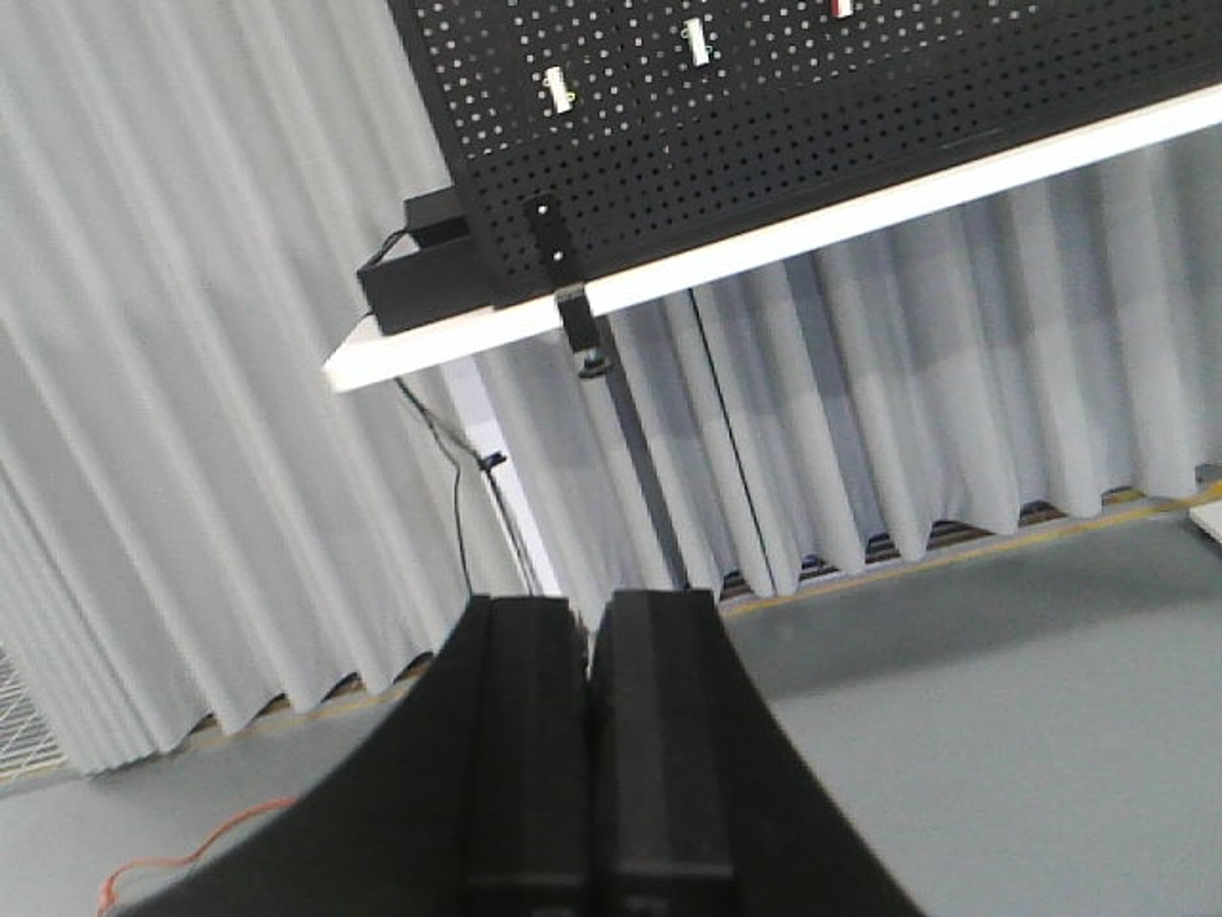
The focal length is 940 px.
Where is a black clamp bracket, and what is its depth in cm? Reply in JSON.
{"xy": [545, 218], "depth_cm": 87.6}
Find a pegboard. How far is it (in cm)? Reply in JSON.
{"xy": [812, 109], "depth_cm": 84.1}
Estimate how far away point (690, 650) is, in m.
0.10
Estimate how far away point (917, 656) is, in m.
1.52
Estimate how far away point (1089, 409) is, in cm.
164.2
